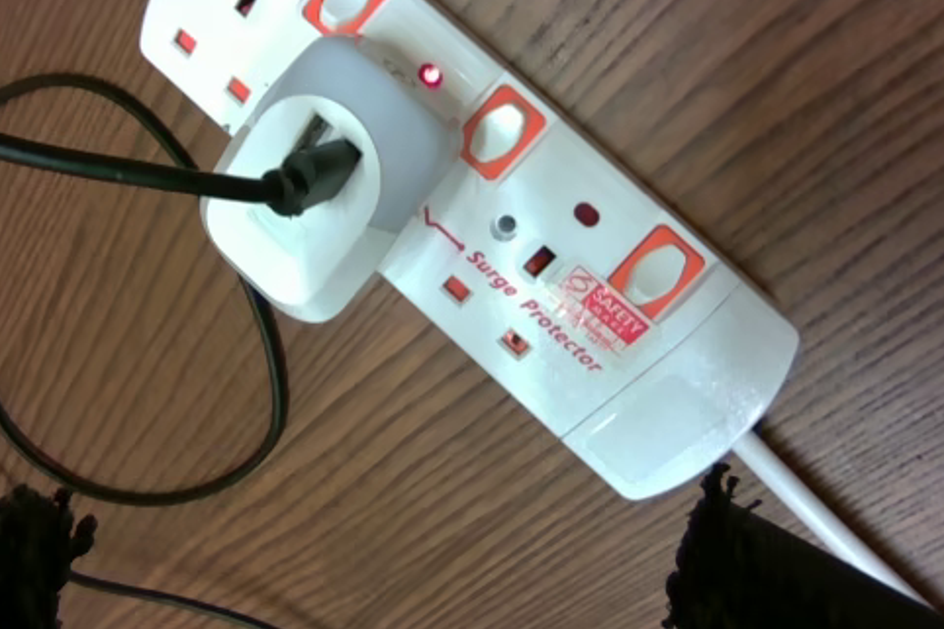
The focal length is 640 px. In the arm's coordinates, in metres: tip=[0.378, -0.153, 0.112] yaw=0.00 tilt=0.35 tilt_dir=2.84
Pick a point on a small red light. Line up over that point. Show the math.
Small red light: at (431, 73)
Spot straight below the gripper: (492, 317)
Offset right in the image ≈ -0.020 m
Offset up in the image ≈ 0.065 m
Image right, in the arm's axes = (cos(yaw), sin(yaw)) = (cos(0.00), sin(0.00)) = (1.000, 0.000)
Image up, in the arm's axes = (-sin(yaw), cos(yaw)) = (0.000, 1.000)
Move = offset right × image right + offset up × image up = -0.020 × (1.000, 0.000) + 0.065 × (0.000, 1.000) = (-0.020, 0.065) m
Goal = tip + move = (0.378, -0.153) + (-0.020, 0.065) = (0.358, -0.088) m
Distance to move = √((-0.020)² + 0.065²) = 0.068 m
Lined up already (within 0.02 m)? 0.068 ≥ 0.02, so no
